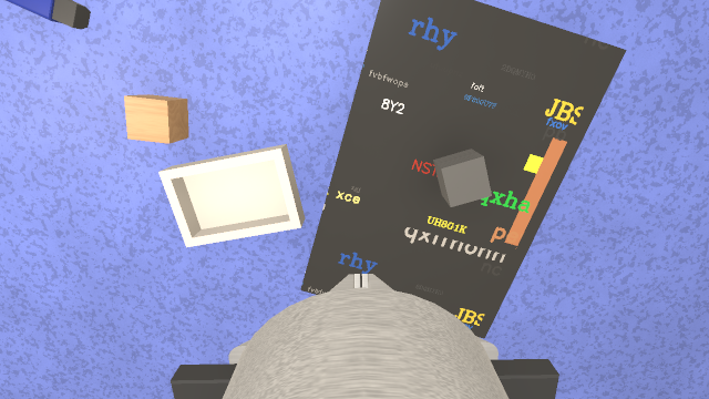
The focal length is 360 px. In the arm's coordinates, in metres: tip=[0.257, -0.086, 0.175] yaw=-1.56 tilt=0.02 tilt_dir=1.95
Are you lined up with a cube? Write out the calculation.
Cube: pixel (462, 177)
Where the gripper would land: (362, 180)
Error right in the image ≈ 0.069 m
Error up in the image ≈ 0.007 m
Image right, in the arm's axes = (cos(yaw), sin(yaw)) = (cos(-1.56), sin(-1.56)) = (0.011, -1.000)
Image up, in the arm's axes = (-sin(yaw), cos(yaw)) = (1.000, 0.011)
Move = error right × image right + error up × image up = 0.069 × (0.011, -1.000) + 0.007 × (1.000, 0.011) = (0.008, -0.069) m
Target = tip + move = (0.257, -0.086) + (0.008, -0.069) = (0.265, -0.155) m
Length of the move = √(0.008² + (-0.069)²) = 0.069 m
Lined up (within 0.02 m)? 0.069 ≥ 0.02, so no
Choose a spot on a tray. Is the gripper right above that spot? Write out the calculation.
Tray: pixel (234, 196)
Where the gripper would land: (362, 180)
Error right in the image ≈ -0.113 m
Error up in the image ≈ -0.022 m
Image right, in the arm's axes = (cos(yaw), sin(yaw)) = (cos(-1.56), sin(-1.56)) = (0.011, -1.000)
Image up, in the arm's axes = (-sin(yaw), cos(yaw)) = (1.000, 0.011)
Move = error right × image right + error up × image up = -0.113 × (0.011, -1.000) + (-0.022) × (1.000, 0.011) = (-0.023, 0.113) m
Target = tip + move = (0.257, -0.086) + (-0.023, 0.113) = (0.234, 0.027) m
Length of the move = √((-0.023)² + 0.113²) = 0.115 m
Lined up (within 0.02 m)? 0.115 ≥ 0.02, so no
